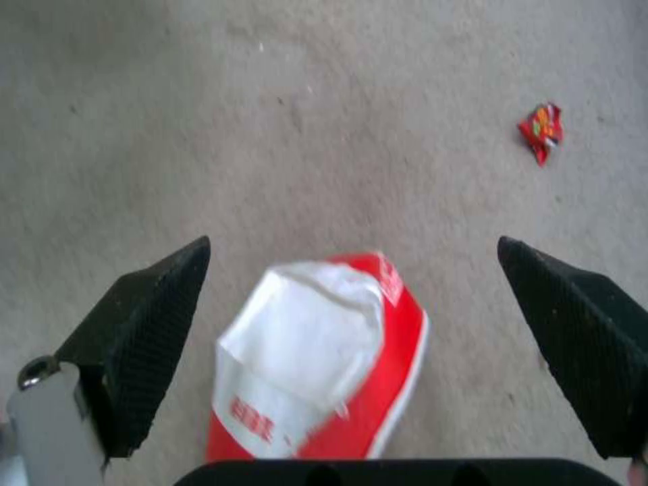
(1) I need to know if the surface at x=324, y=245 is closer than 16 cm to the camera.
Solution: no
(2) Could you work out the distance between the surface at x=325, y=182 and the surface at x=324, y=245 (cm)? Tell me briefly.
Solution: About 3.7 cm, straight-line.
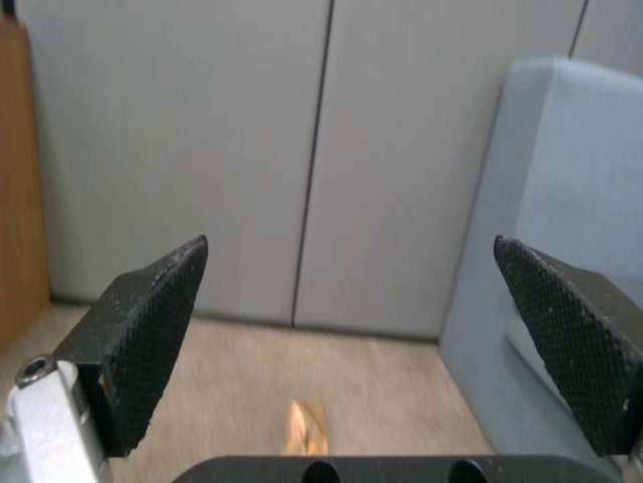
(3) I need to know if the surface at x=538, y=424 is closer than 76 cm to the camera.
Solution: yes
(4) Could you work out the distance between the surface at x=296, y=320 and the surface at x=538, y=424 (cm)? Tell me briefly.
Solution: About 52.1 cm, straight-line.
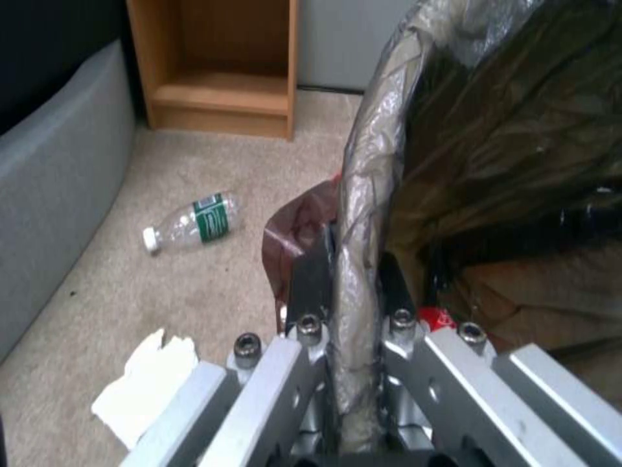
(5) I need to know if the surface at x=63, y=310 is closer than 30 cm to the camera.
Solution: no
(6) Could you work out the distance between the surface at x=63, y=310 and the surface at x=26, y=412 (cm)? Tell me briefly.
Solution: About 12.5 cm, straight-line.
